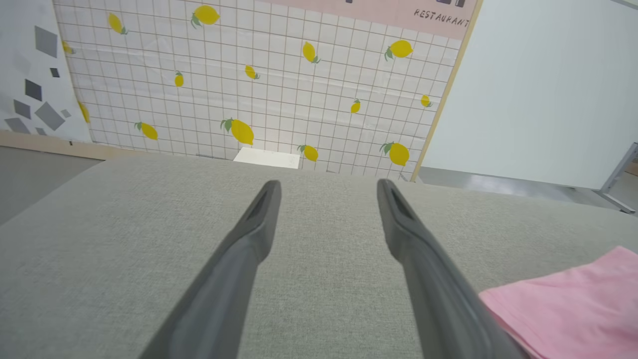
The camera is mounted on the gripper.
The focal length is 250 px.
Question: what depth is pixel (503, 151) at
(in centimeters)
Answer: 109.0 cm.

Question: what depth is the white grid-patterned panel at pixel (278, 80) at
(in centimeters)
Answer: 78.2 cm.

Question: what depth is pixel (125, 299) at
(in centimeters)
Answer: 18.2 cm.

Question: what depth is pixel (271, 65) at
(in centimeters)
Answer: 75.9 cm.

Question: what depth is pixel (312, 181) at
(in centimeters)
Answer: 37.6 cm.

Question: what depth is pixel (178, 106) at
(in centimeters)
Answer: 82.1 cm.

